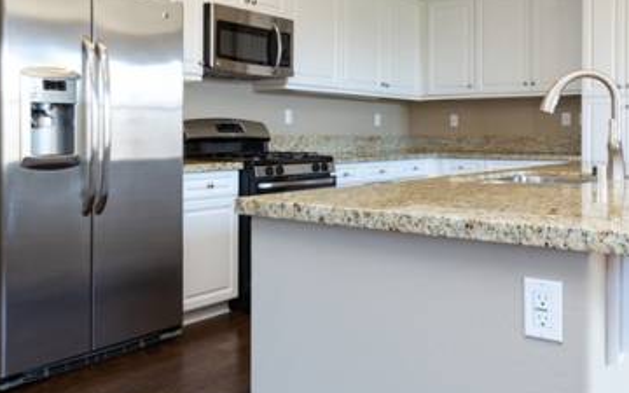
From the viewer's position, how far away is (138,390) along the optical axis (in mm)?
2870

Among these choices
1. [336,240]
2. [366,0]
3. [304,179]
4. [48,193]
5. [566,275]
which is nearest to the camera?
[566,275]

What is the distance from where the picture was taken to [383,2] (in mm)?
5680

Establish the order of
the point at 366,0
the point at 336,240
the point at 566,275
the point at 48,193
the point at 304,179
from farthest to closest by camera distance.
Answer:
1. the point at 366,0
2. the point at 304,179
3. the point at 48,193
4. the point at 336,240
5. the point at 566,275

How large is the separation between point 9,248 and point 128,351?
81 cm

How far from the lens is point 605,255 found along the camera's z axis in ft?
4.01

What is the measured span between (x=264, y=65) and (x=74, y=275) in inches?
74.8

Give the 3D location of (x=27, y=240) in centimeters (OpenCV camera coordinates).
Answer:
(-113, 17, 287)

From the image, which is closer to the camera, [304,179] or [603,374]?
[603,374]

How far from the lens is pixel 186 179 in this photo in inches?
143

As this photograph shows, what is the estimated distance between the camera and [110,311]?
3194 mm

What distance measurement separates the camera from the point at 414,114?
262 inches

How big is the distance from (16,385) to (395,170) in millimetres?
3307

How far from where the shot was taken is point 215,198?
12.6ft

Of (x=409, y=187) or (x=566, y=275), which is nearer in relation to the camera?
(x=566, y=275)

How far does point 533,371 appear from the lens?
127 cm

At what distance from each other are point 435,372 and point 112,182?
6.90 feet

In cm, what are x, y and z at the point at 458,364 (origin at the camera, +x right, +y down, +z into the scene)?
(28, 32, 136)

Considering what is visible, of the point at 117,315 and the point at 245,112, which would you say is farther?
the point at 245,112

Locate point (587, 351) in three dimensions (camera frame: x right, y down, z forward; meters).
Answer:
(0.47, 0.26, 1.21)

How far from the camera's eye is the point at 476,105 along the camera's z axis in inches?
248

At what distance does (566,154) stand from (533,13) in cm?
117

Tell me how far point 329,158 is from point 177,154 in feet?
4.32
